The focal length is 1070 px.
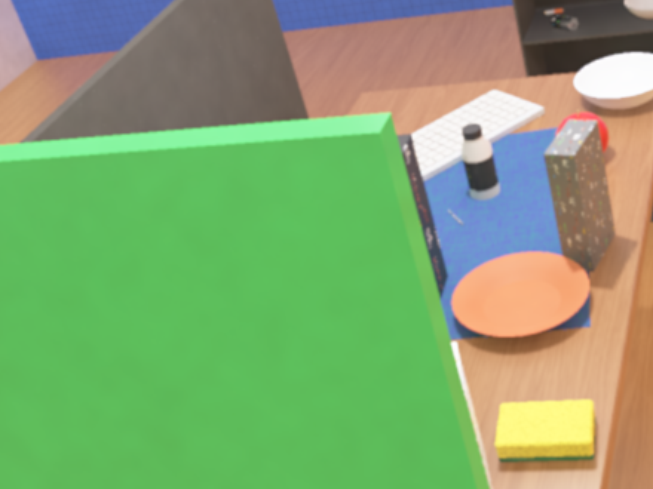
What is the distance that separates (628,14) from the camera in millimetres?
2628

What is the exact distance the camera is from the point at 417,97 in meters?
1.942

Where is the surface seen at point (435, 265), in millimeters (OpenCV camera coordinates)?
(143, 28, 1393)

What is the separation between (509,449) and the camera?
44.22 inches

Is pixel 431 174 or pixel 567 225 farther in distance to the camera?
pixel 431 174

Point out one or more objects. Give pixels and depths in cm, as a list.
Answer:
- plate (520, 294): 136.4 cm
- box (581, 193): 130.6 cm
- bowl (624, 80): 176.3 cm
- bottle (478, 163): 155.1 cm

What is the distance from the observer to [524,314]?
52.22 inches

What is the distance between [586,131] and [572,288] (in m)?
0.197

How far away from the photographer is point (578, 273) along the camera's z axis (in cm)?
134.2

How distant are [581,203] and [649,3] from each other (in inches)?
59.21

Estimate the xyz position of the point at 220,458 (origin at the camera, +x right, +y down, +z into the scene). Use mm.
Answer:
(-70, 142, 715)

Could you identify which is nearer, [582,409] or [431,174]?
[582,409]

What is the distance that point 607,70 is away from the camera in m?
1.772

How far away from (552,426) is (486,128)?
0.725 meters

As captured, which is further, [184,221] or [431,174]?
[431,174]

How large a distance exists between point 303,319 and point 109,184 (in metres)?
0.134

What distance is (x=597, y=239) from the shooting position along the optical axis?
4.483 ft

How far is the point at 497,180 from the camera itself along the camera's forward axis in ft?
5.197
